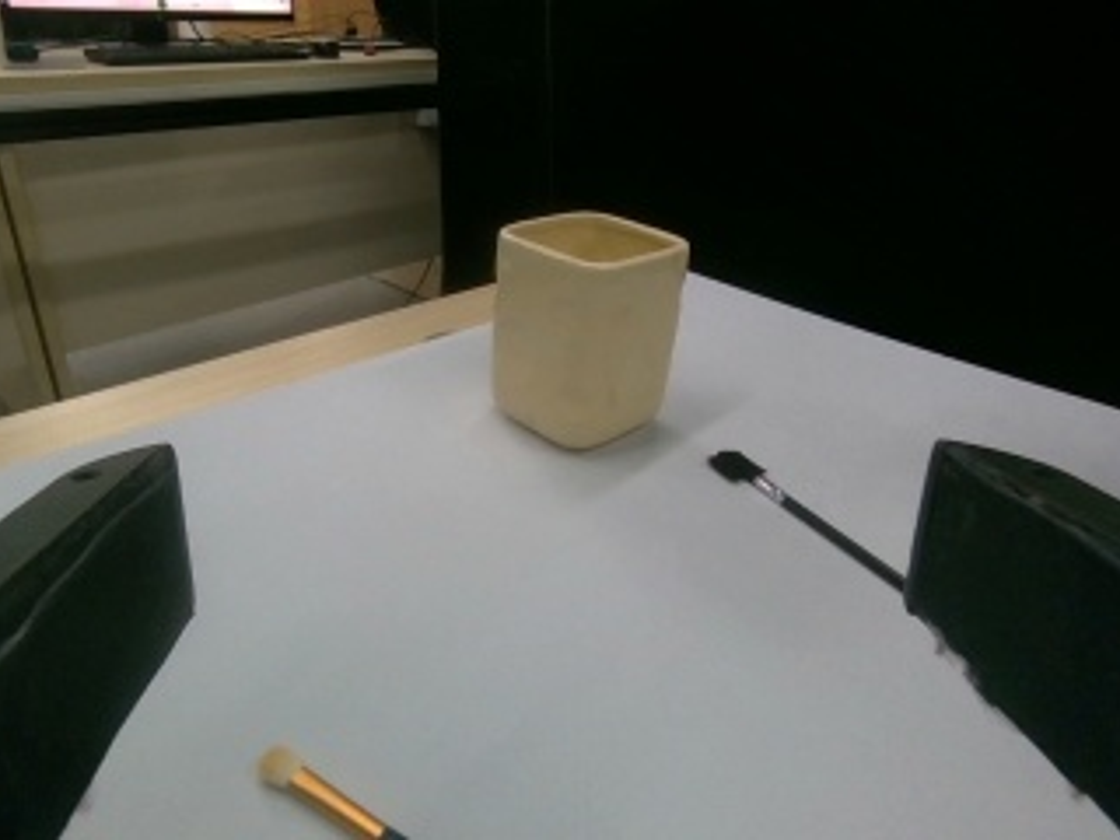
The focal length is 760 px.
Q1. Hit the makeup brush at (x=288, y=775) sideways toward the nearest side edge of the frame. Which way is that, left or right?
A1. left

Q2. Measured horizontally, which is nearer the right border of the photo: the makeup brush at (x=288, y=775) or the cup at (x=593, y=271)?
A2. the cup

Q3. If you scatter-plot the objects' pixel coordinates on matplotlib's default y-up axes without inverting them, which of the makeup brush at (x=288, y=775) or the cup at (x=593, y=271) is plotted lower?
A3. the cup

